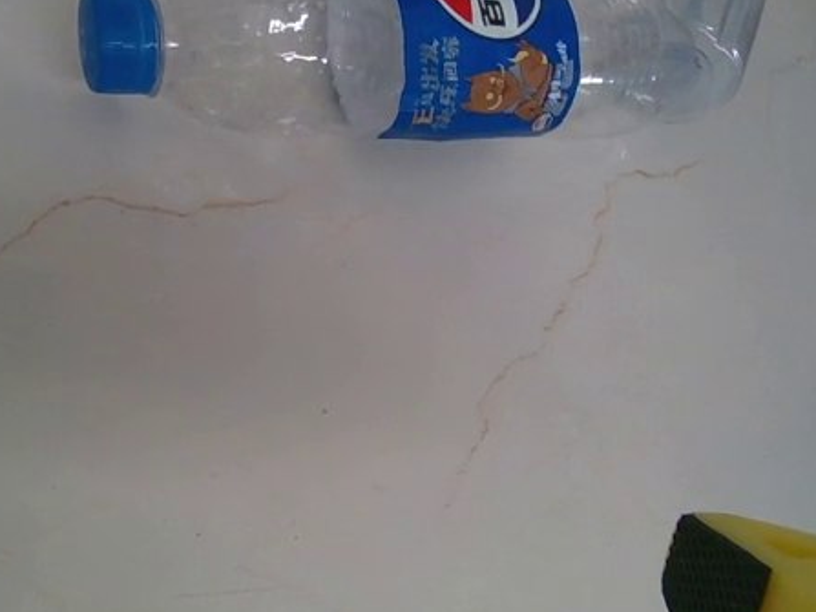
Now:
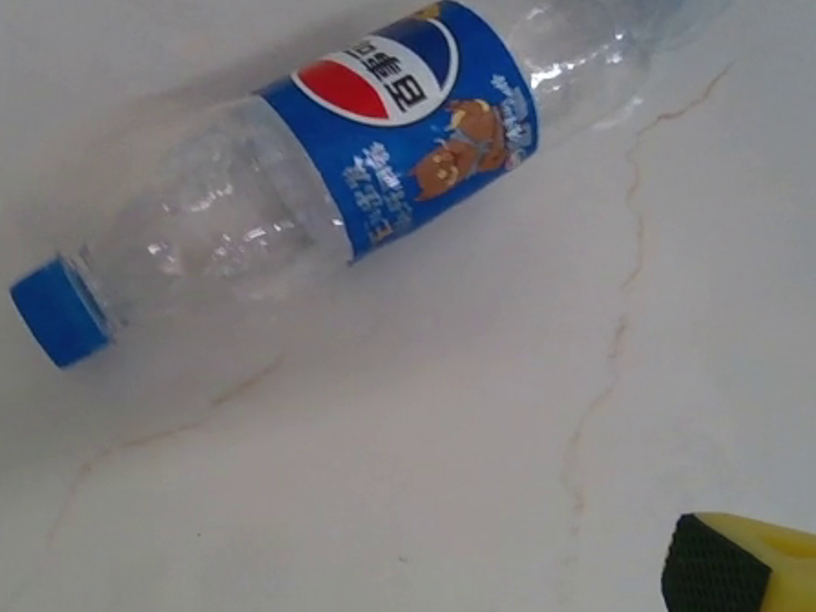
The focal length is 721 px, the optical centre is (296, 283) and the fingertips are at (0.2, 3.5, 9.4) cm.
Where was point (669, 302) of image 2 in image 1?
[602, 309]
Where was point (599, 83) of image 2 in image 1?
[615, 108]
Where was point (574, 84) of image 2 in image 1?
[597, 96]
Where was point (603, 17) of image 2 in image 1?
[644, 56]
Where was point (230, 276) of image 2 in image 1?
[277, 90]
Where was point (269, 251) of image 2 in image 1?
[321, 83]
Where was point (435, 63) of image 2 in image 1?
[520, 4]
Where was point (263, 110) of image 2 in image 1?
out of view
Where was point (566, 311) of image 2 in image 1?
[523, 277]
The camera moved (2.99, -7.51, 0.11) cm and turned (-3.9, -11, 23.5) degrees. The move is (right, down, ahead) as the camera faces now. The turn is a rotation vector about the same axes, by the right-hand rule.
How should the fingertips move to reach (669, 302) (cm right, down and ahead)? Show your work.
Same point in image 1: (602, 309)
Lens distortion: small
With the camera's turn undone = (602, 309) rotated by (3.9, 11, -23.5) degrees = (753, 93)
Shift in y = 93 - 302 = -209 px
Pixels from centre = 93 - 283 = -190 px
Depth = (focal length * move down - pixels from centre * move ahead) / shift = (721 * (-7.51) - (-190) * 0.11) / (-209) = (-5414.71 - (-20.9)) / (-209) = -5393.81 / (-209) = 25.8 cm
Right of the camera ~ 13.5 cm
Down from the camera ~ 0.7 cm
From the fingertips = (right, down, depth) - fingertips = (13.5, 0.7, 25.8) - (0.2, 3.5, 9.4) = (13.3, -2.8, 16.4) cm
Is that point where the fingertips would close? no
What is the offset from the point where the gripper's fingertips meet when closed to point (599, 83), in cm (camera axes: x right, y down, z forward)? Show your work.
Same point in image 1: (615, 108)
Lens distortion: small
With the camera's turn undone = (615, 108) rotated by (3.9, 11, -23.5) degrees = (680, -123)
Shift in y = -123 - 83 = -206 px
Pixels from centre = -123 - 283 = -406 px
Depth = (focal length * move down - pixels from centre * move ahead) / shift = (721 * (-7.51) - (-406) * 0.11) / (-206) = (-5414.71 - (-44.66)) / (-206) = -5370.05 / (-206) = 26.1 cm
Right of the camera = (x - centre x) * depth / focal length = (599 - 296) * 26.1 / 721 = 11.0 cm
Down from the camera = (y - centre y) * depth / focal length = (83 - 283) * 26.1 / 721 = -7.2 cm
From the fingertips = (right, down, depth) - fingertips = (11.0, -7.2, 26.1) - (0.2, 3.5, 9.4) = (10.8, -10.7, 16.7) cm
Is that point where the fingertips would close? no
